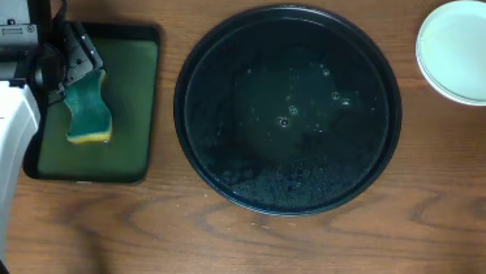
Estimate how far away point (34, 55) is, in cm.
56.9
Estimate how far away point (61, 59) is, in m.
0.70
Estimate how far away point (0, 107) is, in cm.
51.8
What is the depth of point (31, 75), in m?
0.56
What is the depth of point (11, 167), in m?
0.51
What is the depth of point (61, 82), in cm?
74.0
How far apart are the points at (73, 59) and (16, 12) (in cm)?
14.0
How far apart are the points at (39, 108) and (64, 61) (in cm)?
14.7
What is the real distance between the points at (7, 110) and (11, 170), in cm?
5.2
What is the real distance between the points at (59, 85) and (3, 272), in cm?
35.1
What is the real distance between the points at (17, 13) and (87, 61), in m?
0.15
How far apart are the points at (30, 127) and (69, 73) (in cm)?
19.8
